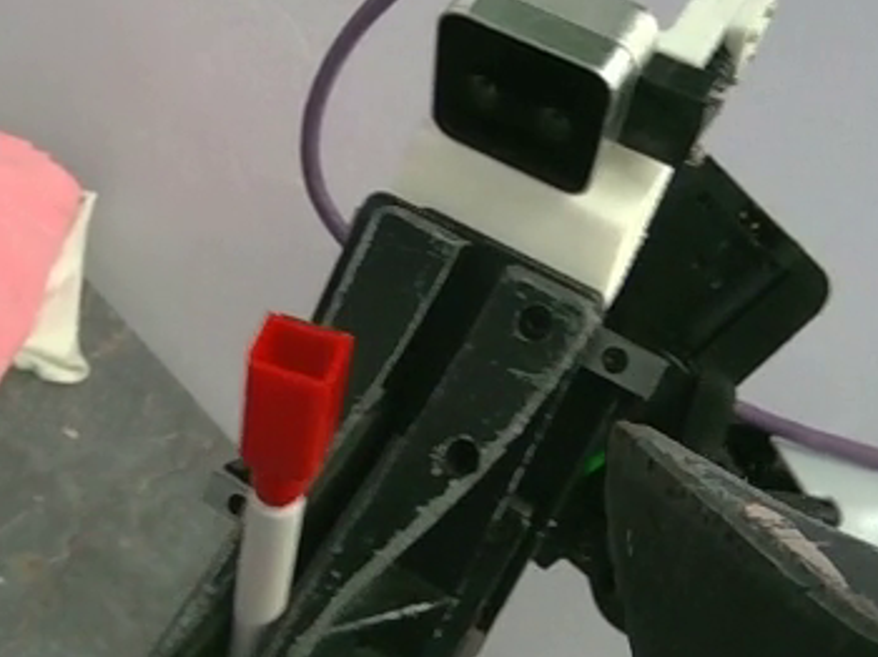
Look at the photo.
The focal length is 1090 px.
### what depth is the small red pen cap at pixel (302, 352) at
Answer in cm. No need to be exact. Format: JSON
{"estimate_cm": 16}

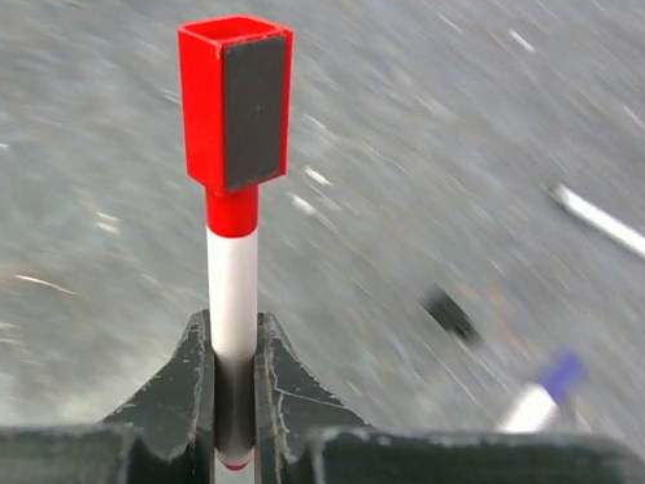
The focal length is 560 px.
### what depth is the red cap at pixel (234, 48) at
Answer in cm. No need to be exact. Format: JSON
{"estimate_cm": 8}

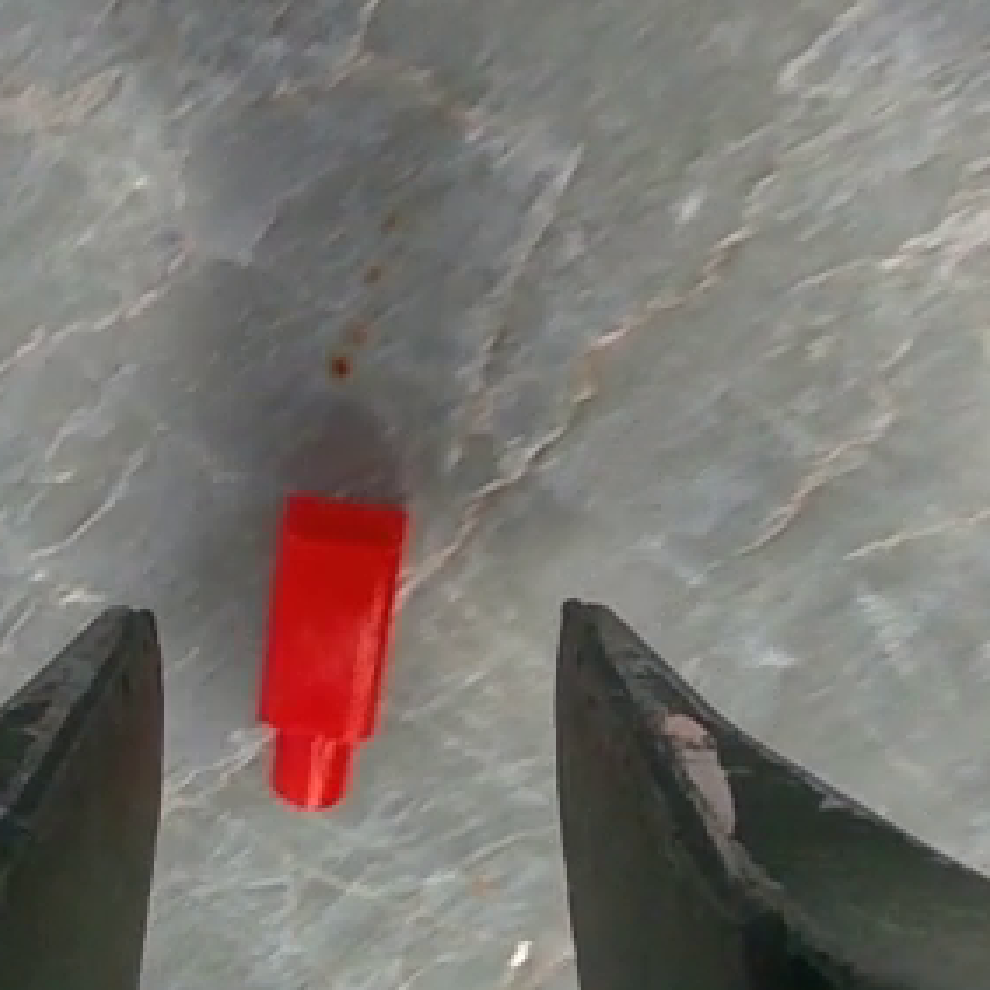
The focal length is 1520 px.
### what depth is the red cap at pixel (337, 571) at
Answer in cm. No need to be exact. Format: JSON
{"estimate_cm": 16}

